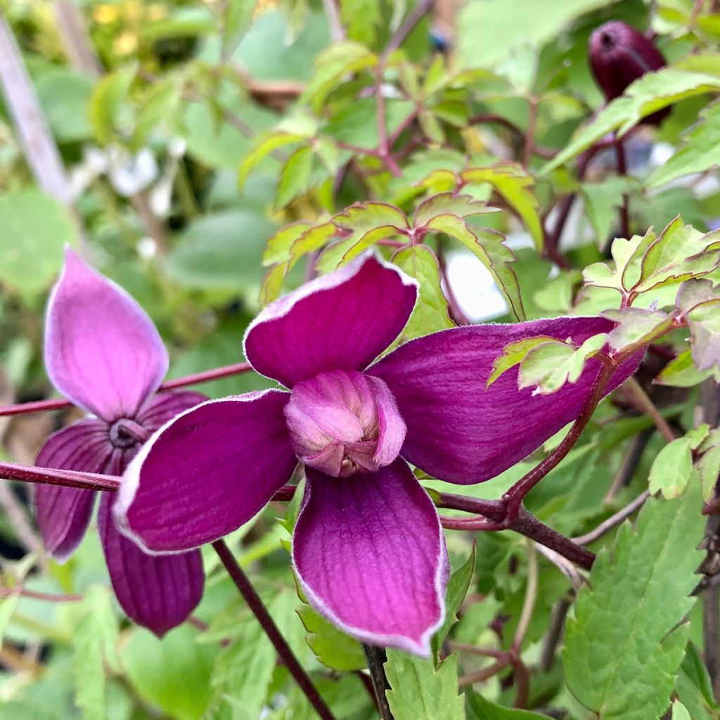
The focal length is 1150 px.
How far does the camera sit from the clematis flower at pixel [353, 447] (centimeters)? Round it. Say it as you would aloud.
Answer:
Eighteen centimetres.
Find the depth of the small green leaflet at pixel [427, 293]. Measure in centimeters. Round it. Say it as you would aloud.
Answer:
Twenty centimetres.
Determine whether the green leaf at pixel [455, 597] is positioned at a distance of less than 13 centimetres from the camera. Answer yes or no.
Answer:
No.
